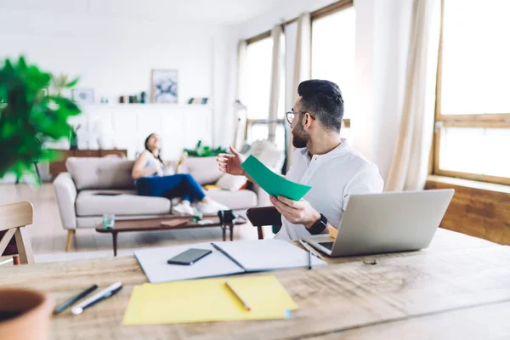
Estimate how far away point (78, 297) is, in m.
0.959
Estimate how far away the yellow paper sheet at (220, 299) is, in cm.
97.0
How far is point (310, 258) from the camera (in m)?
1.225
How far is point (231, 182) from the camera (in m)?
5.152
